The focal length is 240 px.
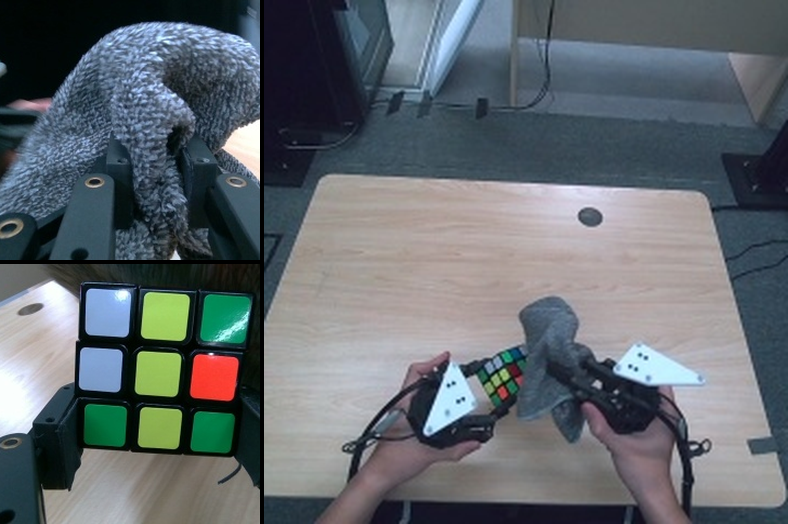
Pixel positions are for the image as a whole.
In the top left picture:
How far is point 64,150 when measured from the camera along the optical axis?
0.103 m

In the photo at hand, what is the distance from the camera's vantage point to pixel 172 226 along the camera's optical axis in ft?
0.260

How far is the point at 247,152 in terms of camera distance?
296mm

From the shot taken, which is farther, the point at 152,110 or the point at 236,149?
the point at 236,149

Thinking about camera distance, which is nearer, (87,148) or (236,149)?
(87,148)

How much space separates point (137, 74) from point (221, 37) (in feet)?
0.115

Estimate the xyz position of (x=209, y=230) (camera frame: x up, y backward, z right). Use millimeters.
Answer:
(-32, -76, 25)

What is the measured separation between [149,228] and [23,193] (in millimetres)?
52

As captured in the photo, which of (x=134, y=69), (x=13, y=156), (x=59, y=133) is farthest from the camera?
(x=13, y=156)

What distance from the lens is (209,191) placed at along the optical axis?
75 millimetres

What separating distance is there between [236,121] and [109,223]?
0.208 ft

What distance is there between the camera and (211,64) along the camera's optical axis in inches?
3.33

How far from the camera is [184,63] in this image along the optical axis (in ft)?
0.276

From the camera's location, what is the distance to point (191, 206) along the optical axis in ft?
0.256

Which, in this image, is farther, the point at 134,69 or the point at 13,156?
the point at 13,156

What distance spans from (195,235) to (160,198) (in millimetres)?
18

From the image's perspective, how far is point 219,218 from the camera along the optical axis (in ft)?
0.231

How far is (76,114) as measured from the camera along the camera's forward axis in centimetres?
10.7

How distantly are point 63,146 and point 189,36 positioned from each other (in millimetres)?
68

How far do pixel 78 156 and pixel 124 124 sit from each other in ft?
0.092

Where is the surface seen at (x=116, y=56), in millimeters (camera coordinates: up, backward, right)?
(28, -90, -5)

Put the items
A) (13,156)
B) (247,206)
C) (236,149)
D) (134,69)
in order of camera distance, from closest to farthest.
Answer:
(247,206) → (134,69) → (13,156) → (236,149)

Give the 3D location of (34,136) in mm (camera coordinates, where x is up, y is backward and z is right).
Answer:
(-3, -112, -45)
